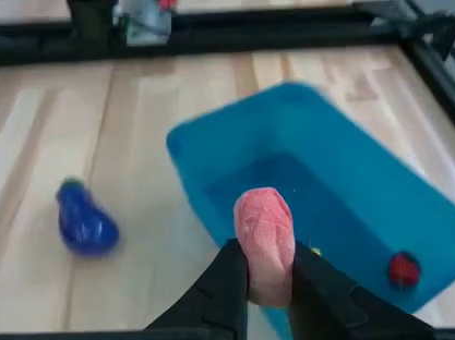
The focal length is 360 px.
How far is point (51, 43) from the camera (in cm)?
41.1
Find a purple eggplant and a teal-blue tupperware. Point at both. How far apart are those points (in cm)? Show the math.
Purple eggplant: pixel (87, 221), depth ≈ 25.1 cm
Teal-blue tupperware: pixel (350, 207), depth ≈ 29.1 cm
Difference across the image ≈ 19.8 cm
Depth difference = 29.1 - 25.1 = 4.0 cm
Distance = √(difference across the image² + depth difference²) = √(19.8² + 4.0²) = 20.2 cm
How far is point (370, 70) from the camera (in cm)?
41.0
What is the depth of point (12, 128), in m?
0.351
